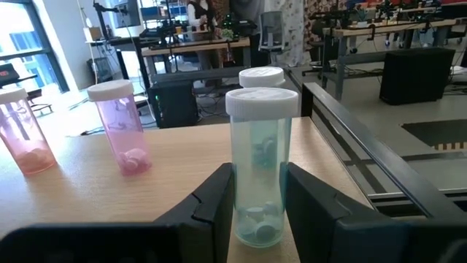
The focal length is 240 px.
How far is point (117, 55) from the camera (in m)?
3.25
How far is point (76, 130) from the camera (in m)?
2.75
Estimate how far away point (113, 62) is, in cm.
482.6
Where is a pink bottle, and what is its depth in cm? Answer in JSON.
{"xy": [111, 93], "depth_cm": 13.9}
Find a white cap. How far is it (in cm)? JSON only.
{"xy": [255, 103], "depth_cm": 8.3}
